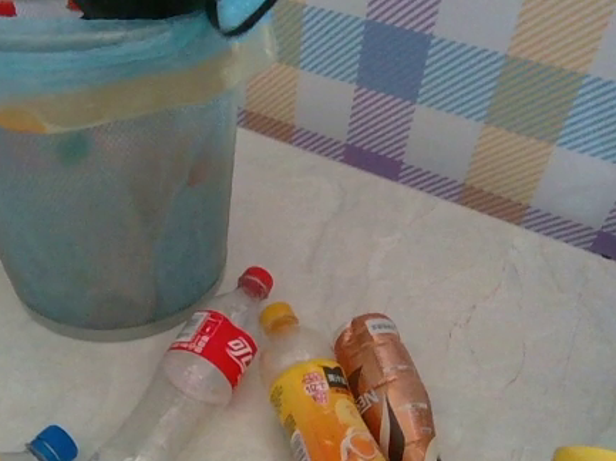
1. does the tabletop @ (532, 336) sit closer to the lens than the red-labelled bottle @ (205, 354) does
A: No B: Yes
A
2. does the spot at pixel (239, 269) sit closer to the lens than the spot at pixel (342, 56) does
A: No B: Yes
B
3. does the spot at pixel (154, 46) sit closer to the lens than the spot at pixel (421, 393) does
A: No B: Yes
B
